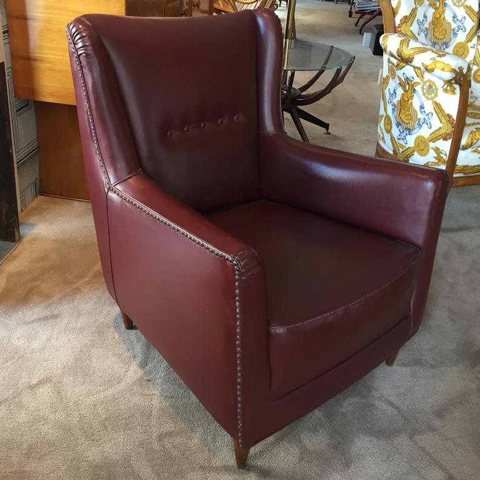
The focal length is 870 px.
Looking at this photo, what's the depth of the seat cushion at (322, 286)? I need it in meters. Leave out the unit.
2.04
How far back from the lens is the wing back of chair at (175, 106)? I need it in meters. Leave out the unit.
2.26
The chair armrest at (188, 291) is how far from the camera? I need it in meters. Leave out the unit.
1.92
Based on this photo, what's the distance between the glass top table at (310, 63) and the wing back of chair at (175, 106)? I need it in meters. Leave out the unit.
1.45
